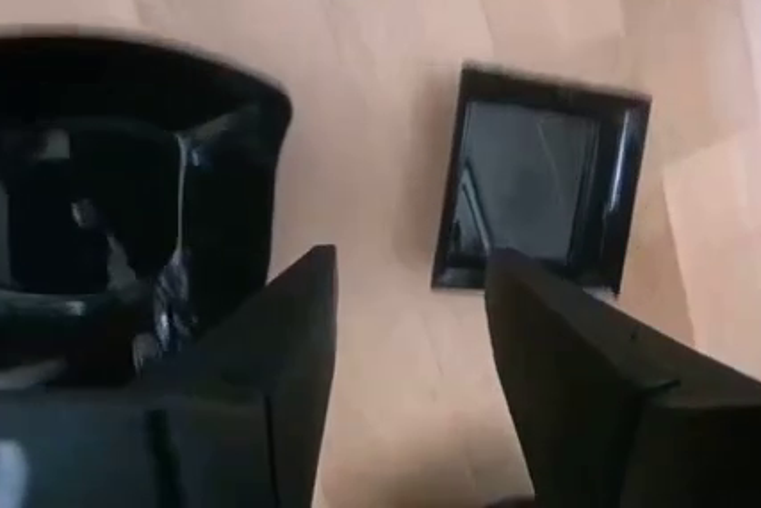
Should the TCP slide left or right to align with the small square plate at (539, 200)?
For the small square plate at (539, 200), it's right.

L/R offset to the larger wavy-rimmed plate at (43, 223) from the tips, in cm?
8.9 centimetres left, approximately.

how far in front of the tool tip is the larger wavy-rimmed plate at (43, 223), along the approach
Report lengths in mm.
Roughly 35 millimetres ahead of the tips.

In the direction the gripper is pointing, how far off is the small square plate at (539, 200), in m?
Roughly 0.072 metres.

